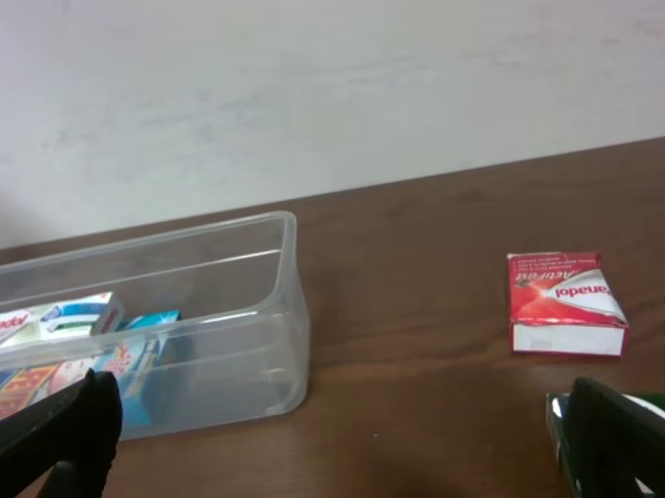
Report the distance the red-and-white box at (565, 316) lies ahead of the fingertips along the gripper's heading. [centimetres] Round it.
18
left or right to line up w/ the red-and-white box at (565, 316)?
right
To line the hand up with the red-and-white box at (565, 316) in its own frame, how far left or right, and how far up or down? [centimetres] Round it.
15 to the right, 9 down
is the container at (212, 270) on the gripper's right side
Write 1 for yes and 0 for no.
0
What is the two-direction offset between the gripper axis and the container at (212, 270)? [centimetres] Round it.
11 to the left, 10 down
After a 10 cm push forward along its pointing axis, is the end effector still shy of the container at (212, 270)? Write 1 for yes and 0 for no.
1
